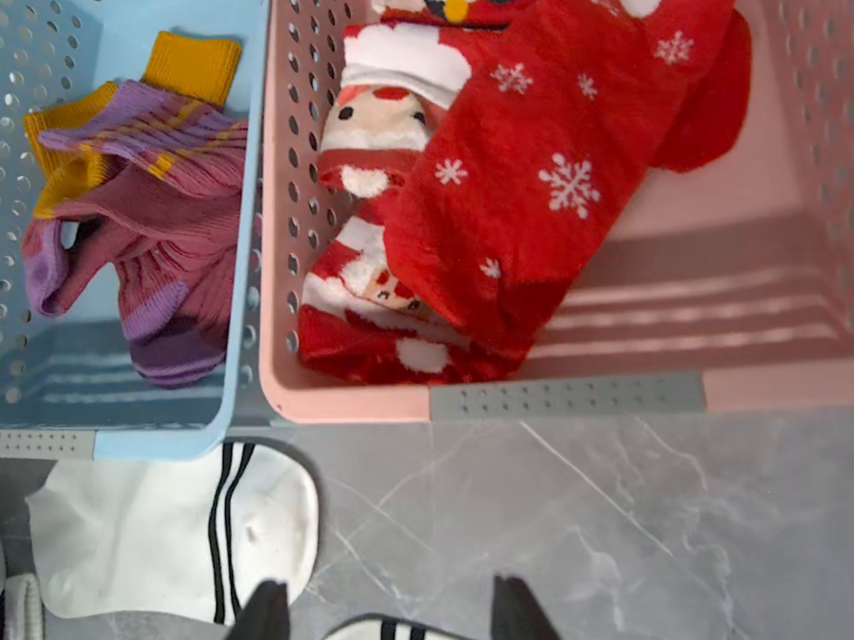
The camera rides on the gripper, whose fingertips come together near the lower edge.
Relative to the gripper's fingertips, the fluffy red Santa sock located at 529,173 is positioned 0.060 m right, 0.018 m up and 0.164 m forward.
Between the pink perforated plastic basket located at 778,282 and the pale blue perforated plastic basket located at 10,384, my fingertips are closest to the pink perforated plastic basket.
